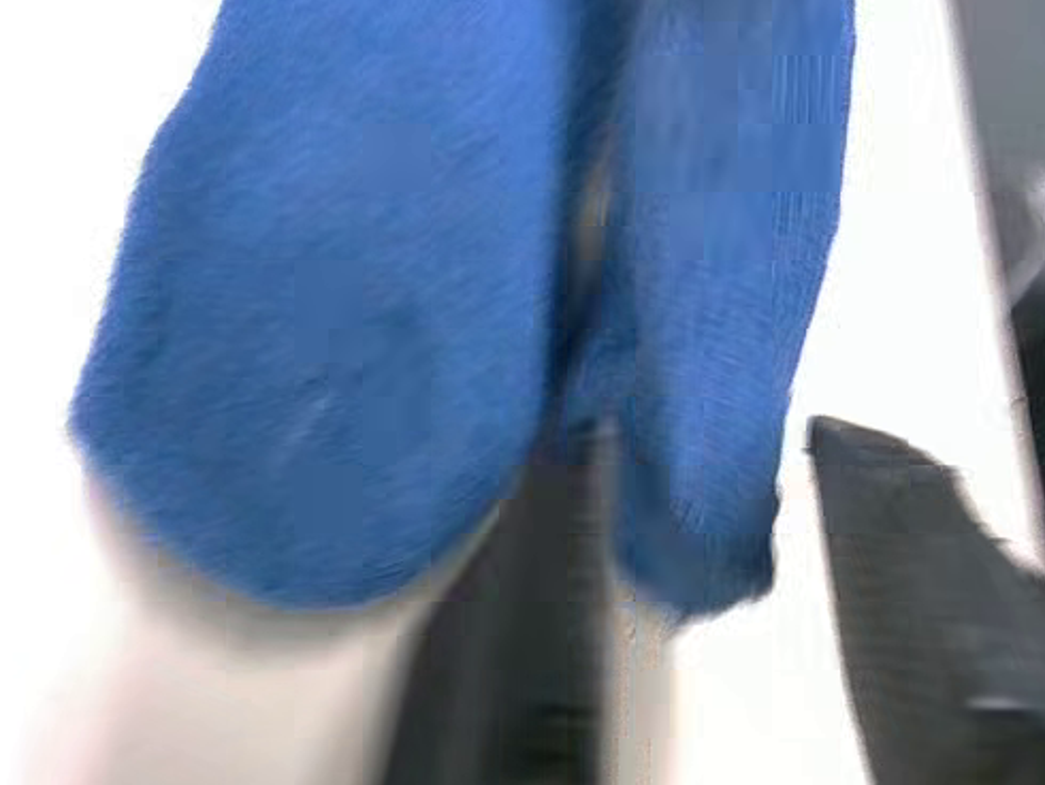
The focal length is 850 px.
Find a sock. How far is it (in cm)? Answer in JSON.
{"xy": [310, 404], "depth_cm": 11.8}
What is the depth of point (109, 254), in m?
0.131
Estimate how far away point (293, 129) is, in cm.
13.9
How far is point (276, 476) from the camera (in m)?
0.112
